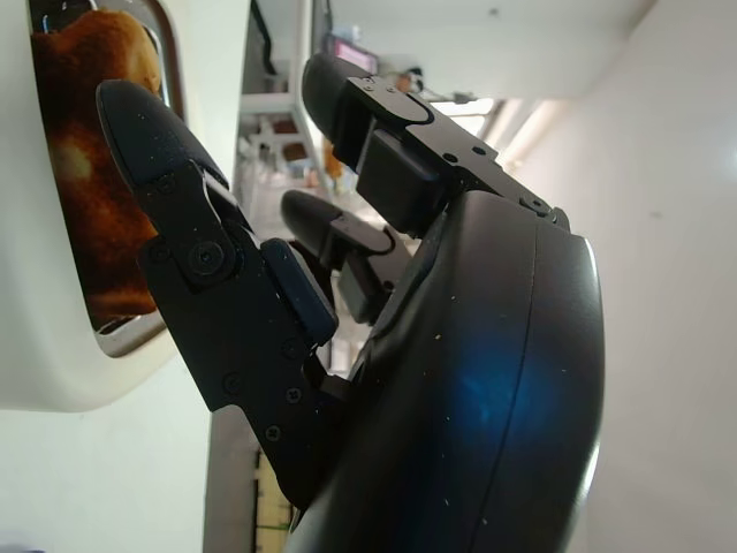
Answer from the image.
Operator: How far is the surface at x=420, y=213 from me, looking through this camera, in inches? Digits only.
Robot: 3.8
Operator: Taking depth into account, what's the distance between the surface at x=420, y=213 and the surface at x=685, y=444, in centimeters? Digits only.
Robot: 284.4
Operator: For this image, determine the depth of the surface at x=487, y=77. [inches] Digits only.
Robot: 129.4
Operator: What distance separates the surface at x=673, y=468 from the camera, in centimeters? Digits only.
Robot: 198.7
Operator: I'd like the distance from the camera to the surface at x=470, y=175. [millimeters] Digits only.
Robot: 87
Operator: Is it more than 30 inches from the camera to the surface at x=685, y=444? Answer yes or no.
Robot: yes
